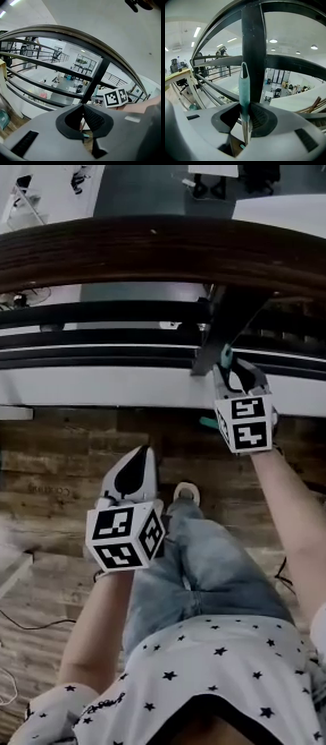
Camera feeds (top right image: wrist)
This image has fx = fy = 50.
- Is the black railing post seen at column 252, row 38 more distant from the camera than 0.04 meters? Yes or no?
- yes
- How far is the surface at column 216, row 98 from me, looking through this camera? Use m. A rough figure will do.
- 0.42 meters
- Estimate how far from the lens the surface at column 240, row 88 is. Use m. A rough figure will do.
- 0.09 meters
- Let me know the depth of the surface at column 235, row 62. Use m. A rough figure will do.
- 0.14 meters
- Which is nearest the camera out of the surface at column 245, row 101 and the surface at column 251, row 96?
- the surface at column 245, row 101
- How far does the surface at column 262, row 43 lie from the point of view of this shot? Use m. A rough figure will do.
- 0.08 meters
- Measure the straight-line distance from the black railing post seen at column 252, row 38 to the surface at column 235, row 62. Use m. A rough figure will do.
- 0.08 meters
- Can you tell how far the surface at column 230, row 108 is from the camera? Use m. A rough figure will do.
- 0.07 meters
